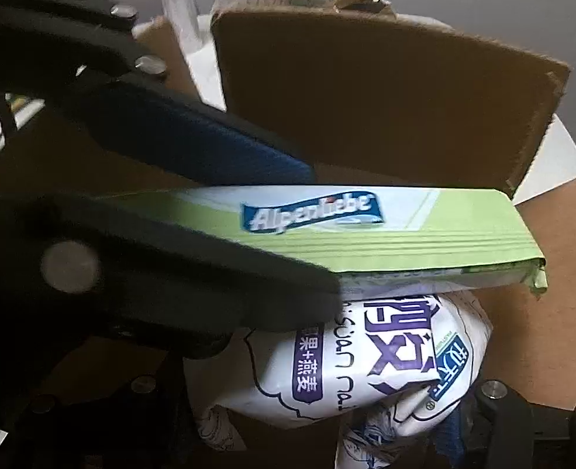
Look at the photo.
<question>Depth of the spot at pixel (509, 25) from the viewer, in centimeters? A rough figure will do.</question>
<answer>87 cm</answer>
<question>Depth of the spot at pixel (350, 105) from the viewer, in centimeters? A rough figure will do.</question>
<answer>13 cm</answer>
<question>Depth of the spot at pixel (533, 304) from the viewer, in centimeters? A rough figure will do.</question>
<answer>10 cm</answer>
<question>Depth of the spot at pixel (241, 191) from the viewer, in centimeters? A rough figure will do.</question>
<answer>8 cm</answer>
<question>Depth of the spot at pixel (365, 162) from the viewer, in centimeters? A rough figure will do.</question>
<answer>15 cm</answer>
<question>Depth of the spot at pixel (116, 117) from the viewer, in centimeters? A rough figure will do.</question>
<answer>7 cm</answer>
